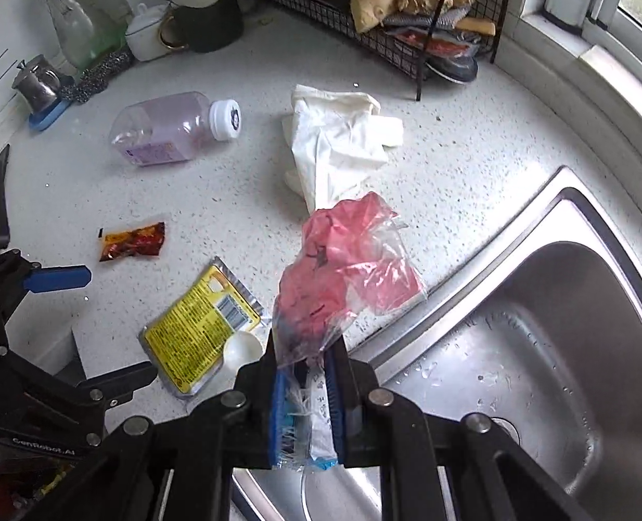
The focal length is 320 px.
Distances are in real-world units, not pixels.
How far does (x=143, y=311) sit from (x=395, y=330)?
19.9 centimetres

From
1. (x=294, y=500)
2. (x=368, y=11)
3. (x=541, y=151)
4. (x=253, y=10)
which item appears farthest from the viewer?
(x=253, y=10)

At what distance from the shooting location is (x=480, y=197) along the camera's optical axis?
0.230 meters

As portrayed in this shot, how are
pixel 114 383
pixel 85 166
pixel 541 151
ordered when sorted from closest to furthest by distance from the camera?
pixel 114 383 → pixel 541 151 → pixel 85 166

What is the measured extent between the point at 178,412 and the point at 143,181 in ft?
0.728

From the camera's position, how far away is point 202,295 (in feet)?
0.743

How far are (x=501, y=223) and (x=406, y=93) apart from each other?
0.157 metres

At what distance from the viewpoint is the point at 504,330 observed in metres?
0.360

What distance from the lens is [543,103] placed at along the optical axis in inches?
10.15

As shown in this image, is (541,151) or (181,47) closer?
(541,151)

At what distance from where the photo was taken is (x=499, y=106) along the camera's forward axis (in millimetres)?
268

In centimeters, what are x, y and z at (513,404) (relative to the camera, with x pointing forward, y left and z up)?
(33.1, -25.5, -18.9)

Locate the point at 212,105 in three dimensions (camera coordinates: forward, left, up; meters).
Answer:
(0.239, 0.093, 0.135)

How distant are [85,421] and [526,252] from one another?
29.7cm

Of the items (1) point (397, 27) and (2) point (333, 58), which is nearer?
(1) point (397, 27)

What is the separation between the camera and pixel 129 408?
0.205 metres

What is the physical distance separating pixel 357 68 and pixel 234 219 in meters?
0.214

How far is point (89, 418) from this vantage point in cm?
9.6

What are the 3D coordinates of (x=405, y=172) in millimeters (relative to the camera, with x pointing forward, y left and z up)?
(243, -69, 71)

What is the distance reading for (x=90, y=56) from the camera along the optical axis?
1.155 feet

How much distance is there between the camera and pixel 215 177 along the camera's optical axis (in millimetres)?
269

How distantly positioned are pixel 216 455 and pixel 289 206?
0.214m

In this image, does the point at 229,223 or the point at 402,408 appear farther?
the point at 229,223
